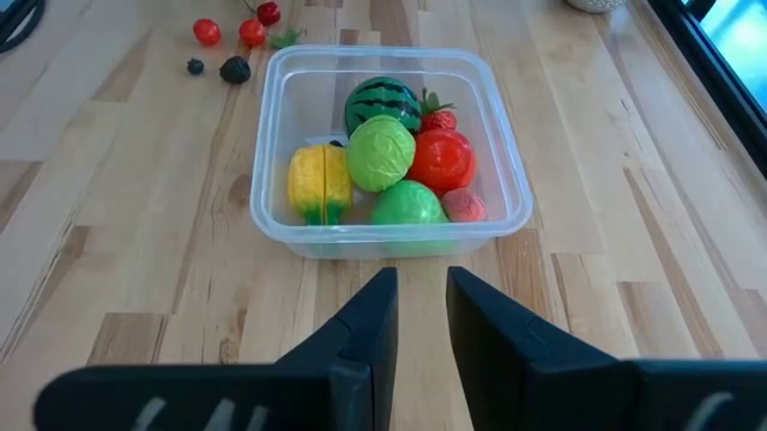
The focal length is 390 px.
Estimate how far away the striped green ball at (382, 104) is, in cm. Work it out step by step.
True size ≈ 5.8 cm
Edge pixels: (345, 106), (419, 104)
Size in the image = √((419 − 345)² + (106 − 104)²) = 74 px
Distance = focal length × true size ÷ size in the image = 390 × 5.8 ÷ 74 = 30.6 cm
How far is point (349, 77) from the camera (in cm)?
32.0
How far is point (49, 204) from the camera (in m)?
0.287
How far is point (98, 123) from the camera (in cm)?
33.2
